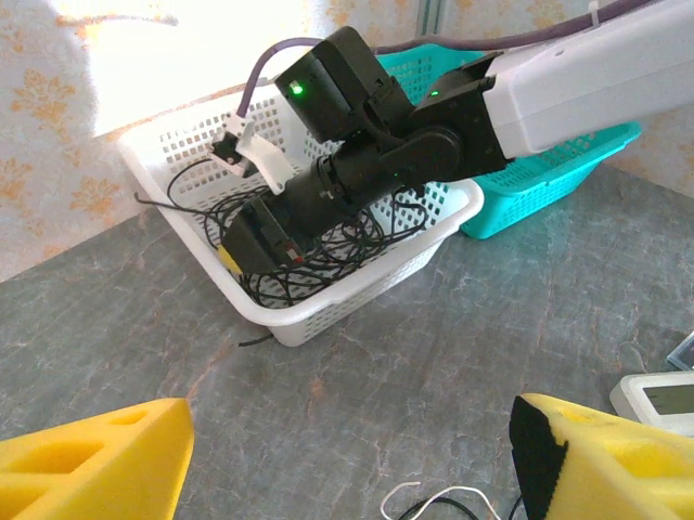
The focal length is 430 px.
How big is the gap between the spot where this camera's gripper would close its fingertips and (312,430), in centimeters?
28.7

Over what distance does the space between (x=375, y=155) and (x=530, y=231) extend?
0.302 metres

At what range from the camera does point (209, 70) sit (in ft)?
1.790

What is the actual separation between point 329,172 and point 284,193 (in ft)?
0.148

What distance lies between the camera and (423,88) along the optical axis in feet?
2.349

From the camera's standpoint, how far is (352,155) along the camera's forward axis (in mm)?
330

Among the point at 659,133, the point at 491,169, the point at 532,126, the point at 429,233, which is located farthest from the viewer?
the point at 659,133

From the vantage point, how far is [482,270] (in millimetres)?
486

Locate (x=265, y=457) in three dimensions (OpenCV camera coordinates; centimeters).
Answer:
(-6.2, 15.9, 34.3)

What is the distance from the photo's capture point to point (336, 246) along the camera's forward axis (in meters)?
0.492

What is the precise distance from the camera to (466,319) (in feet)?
1.441

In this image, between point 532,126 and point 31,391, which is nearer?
point 532,126

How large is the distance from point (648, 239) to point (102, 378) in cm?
63.0

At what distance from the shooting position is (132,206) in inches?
21.86

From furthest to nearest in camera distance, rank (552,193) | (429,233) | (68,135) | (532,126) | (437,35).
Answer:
(437,35) → (552,193) → (68,135) → (429,233) → (532,126)

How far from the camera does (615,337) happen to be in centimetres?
42.4

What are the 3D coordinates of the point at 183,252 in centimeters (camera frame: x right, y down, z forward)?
(-18.7, -1.0, 50.3)

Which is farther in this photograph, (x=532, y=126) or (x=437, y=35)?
(x=437, y=35)

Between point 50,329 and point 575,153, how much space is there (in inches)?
26.18

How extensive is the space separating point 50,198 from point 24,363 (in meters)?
0.191

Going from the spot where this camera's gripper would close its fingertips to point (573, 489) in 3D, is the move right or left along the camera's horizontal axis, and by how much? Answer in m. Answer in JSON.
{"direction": "right", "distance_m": 0.036}

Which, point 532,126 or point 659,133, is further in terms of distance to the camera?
point 659,133

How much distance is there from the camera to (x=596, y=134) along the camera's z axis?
54.4 cm

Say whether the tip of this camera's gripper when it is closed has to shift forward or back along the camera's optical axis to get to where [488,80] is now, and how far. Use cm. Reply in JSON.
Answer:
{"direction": "forward", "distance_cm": 15.9}

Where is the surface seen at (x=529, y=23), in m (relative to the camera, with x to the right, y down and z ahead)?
(0.299, -0.378, 0.671)

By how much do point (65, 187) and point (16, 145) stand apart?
6.6cm

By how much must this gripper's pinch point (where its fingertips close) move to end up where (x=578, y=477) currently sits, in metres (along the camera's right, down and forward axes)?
(0.036, -0.001, -0.028)
